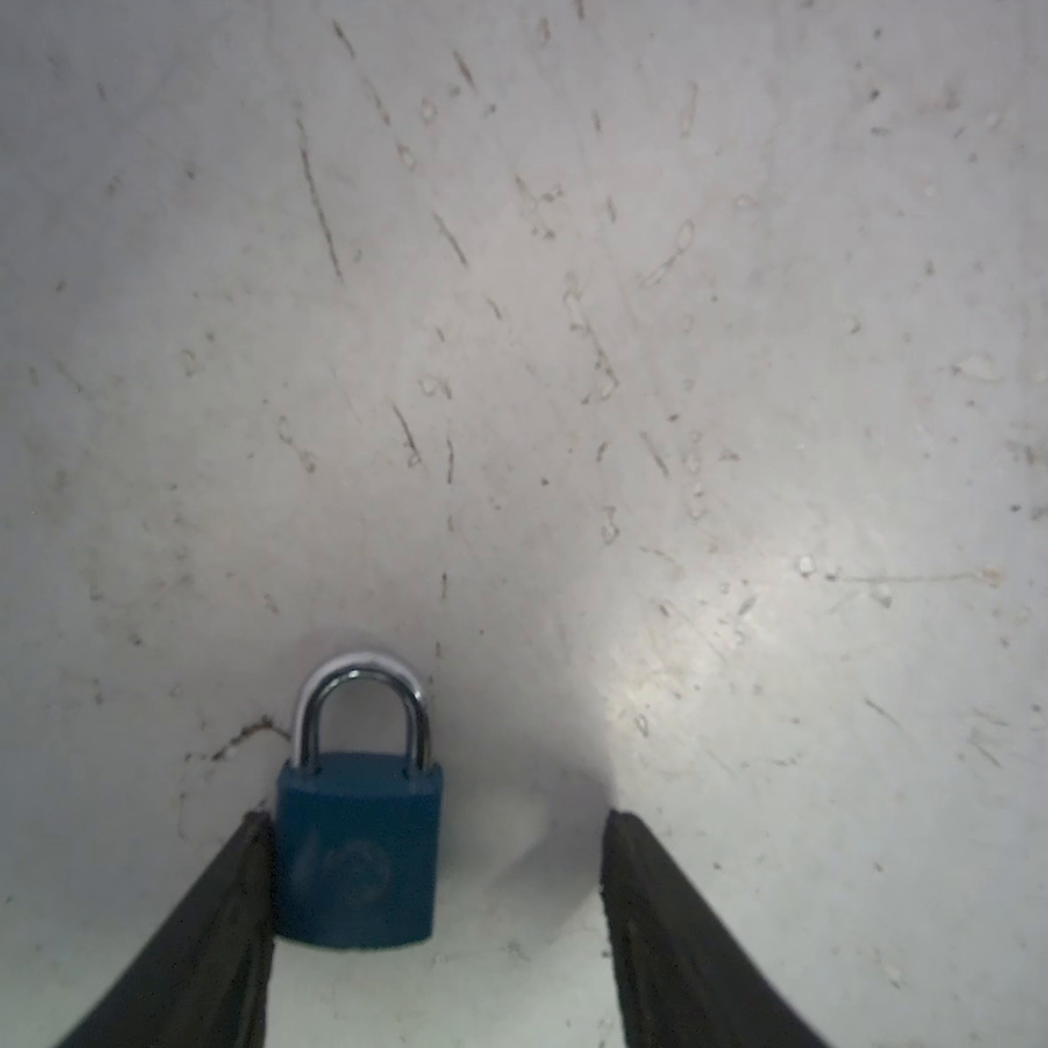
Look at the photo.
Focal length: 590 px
Q1. Laying a cloth over one half of the frame, right or left, which half leaves the silver shackle uncovered?
(A) right (B) left
A1. (A)

Q2. Compared with the right side of the image, does the left side show more or less of the silver shackle?
(A) more (B) less
A2. (A)

